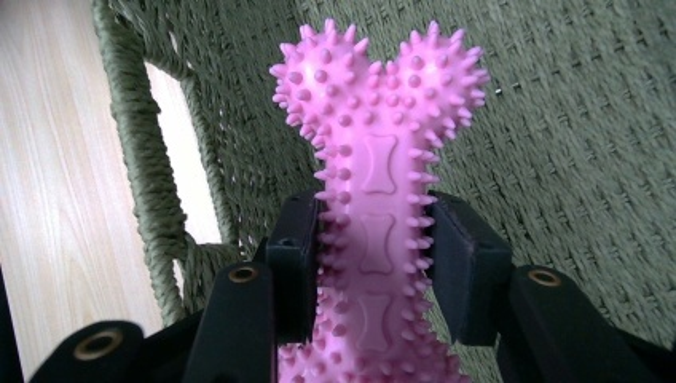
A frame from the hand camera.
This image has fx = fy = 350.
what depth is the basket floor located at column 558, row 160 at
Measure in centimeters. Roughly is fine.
Around 19 centimeters.
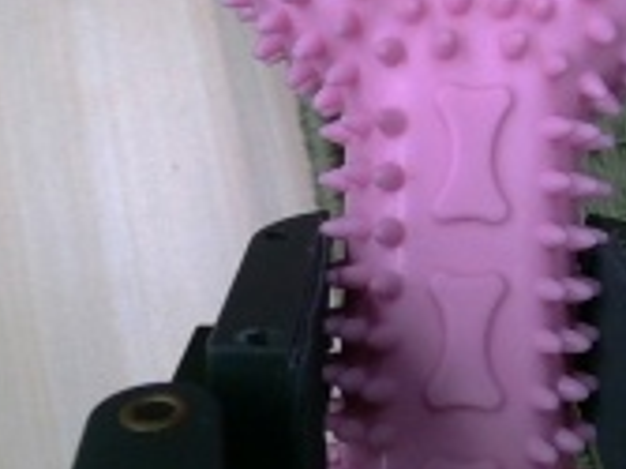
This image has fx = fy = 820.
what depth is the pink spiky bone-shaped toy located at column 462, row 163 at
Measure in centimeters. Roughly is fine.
Around 7 centimeters.
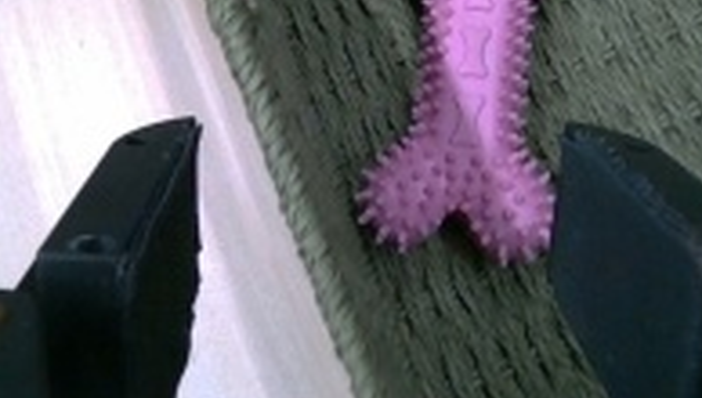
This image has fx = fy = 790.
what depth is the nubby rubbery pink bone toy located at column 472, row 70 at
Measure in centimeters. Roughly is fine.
Around 23 centimeters.
